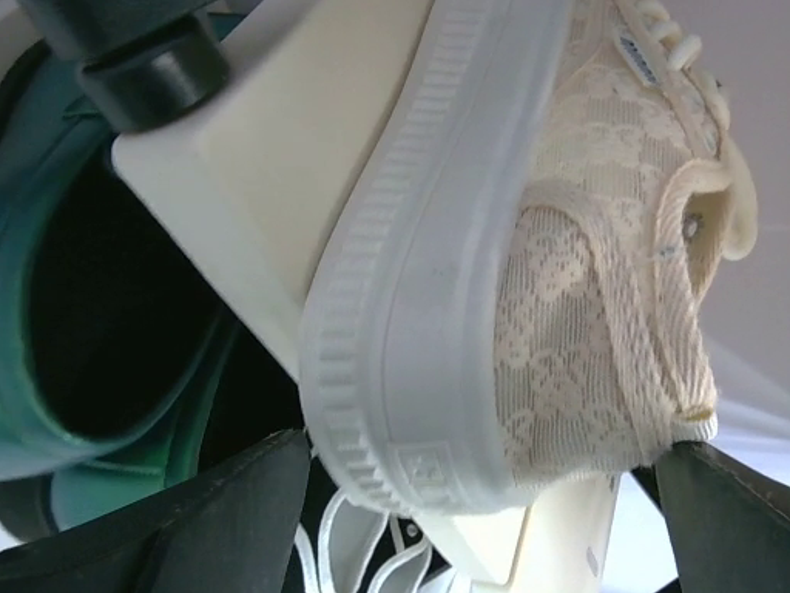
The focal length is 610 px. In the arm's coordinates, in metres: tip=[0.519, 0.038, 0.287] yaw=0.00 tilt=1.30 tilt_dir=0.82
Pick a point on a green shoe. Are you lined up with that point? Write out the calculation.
Green shoe: at (93, 317)
Spot straight below the gripper: (477, 443)
Offset right in the image: about 0.016 m, ignoring height (the point only appears left of the landing spot because of the viewpoint)
Offset up in the image: about 0.032 m
Image right, in the arm's axes = (cos(yaw), sin(yaw)) = (cos(0.00), sin(0.00)) = (1.000, 0.000)
Image up, in the arm's axes = (-sin(yaw), cos(yaw)) = (0.000, 1.000)
Move = offset right * image right + offset up * image up = 0.016 * (1.000, 0.000) + 0.032 * (0.000, 1.000) = (0.016, 0.032) m
Target = tip + move = (0.519, 0.038) + (0.016, 0.032) = (0.535, 0.070) m
Length of the move = sqrt(0.016^2 + 0.032^2) = 0.036 m
Lined up (within 0.02 m)? 0.036 >= 0.02, so no
